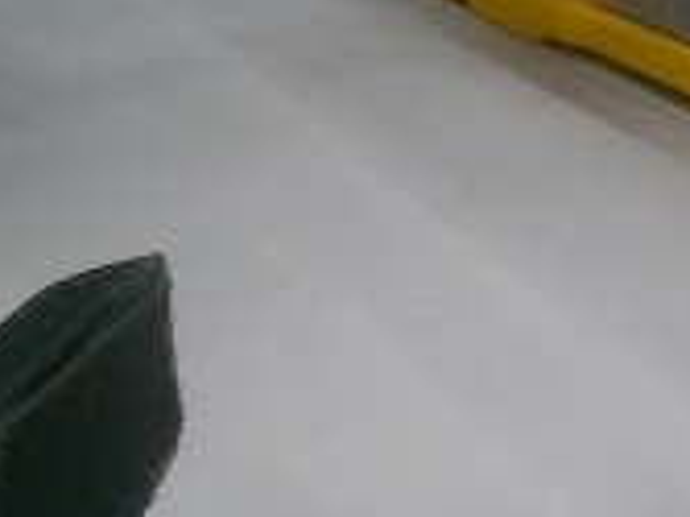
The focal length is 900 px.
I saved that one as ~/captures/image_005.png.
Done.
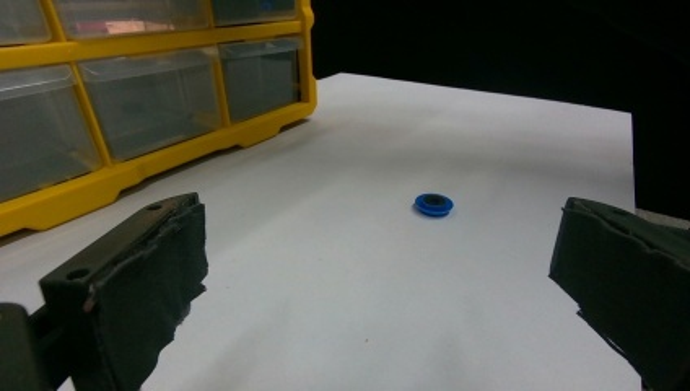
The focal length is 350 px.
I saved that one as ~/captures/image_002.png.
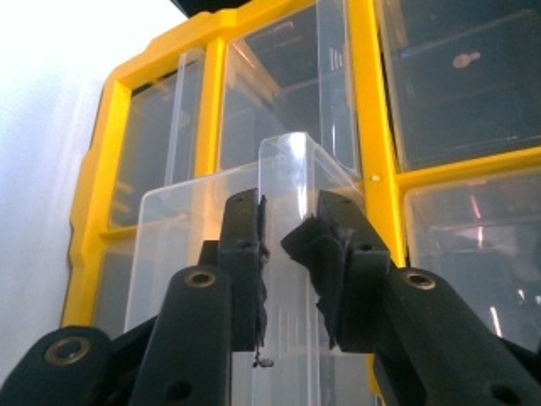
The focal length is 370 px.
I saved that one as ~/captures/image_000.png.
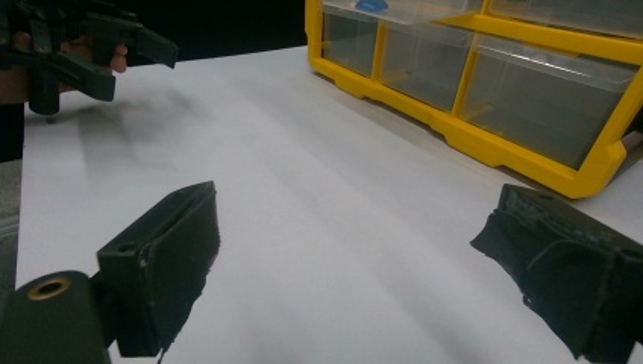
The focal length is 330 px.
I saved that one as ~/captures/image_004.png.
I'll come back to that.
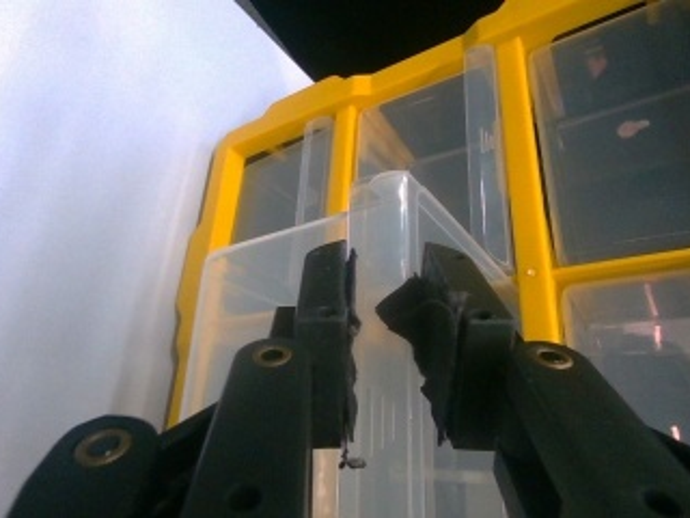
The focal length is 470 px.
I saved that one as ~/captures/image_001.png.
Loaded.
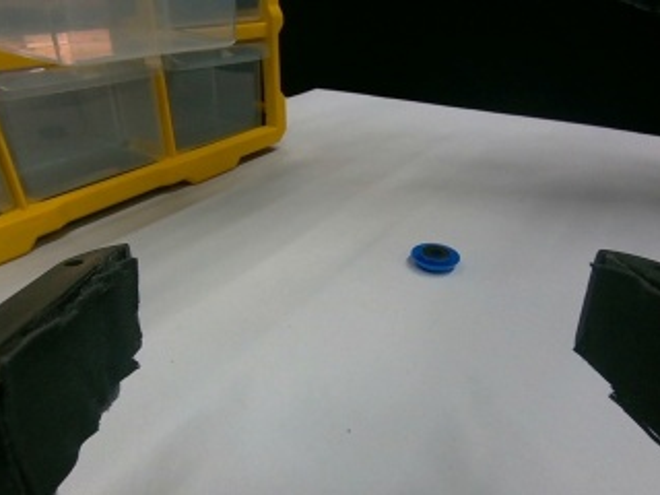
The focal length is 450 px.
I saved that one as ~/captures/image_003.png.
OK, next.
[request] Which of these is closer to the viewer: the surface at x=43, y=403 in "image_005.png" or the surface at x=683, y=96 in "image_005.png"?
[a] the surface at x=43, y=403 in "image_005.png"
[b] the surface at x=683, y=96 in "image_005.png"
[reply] [a]
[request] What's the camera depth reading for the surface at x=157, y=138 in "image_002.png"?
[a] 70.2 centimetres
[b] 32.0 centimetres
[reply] [b]
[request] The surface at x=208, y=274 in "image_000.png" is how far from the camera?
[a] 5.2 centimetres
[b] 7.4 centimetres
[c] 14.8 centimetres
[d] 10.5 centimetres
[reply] [b]
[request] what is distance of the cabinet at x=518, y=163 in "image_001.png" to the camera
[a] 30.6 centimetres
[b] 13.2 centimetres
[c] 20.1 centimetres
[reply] [c]
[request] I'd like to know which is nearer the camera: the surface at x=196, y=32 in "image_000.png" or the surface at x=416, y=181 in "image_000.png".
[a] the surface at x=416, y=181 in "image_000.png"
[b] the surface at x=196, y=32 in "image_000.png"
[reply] [a]
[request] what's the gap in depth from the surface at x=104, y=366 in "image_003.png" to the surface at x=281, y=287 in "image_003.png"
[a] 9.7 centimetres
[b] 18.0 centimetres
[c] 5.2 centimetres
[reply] [b]
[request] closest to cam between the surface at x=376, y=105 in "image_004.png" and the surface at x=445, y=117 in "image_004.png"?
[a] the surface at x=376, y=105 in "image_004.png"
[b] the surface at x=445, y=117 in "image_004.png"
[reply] [b]
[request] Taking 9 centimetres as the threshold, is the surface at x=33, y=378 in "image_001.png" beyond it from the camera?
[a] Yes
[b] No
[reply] [a]
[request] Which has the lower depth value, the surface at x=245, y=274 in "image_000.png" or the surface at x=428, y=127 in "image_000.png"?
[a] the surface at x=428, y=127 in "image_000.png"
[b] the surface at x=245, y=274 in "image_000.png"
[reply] [b]
